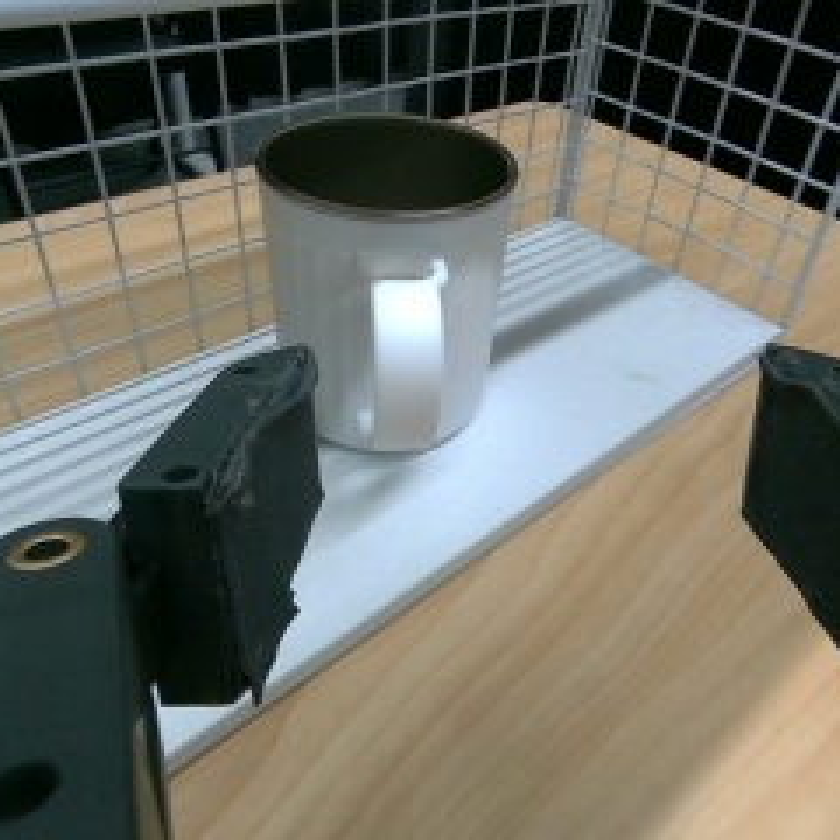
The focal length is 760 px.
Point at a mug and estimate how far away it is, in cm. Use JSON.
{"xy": [390, 278], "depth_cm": 22.0}
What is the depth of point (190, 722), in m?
0.21
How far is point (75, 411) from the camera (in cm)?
29.2
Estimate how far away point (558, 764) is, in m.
0.22
